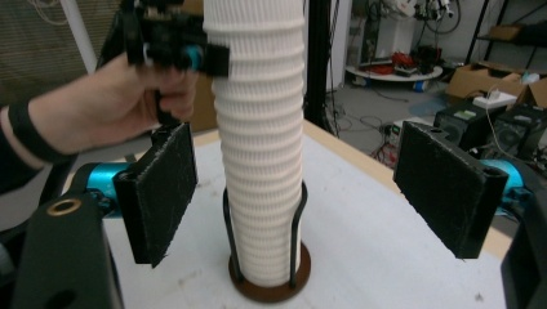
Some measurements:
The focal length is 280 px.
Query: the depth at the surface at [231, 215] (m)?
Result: The camera is 0.295m from the surface at [231, 215].
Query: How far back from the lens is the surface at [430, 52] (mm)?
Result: Around 2890mm.
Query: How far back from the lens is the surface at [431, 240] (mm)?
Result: I'd estimate 399mm.
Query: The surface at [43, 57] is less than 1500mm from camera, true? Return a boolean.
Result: False
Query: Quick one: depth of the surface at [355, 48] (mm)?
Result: Approximately 2882mm.
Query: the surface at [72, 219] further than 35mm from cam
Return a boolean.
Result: True
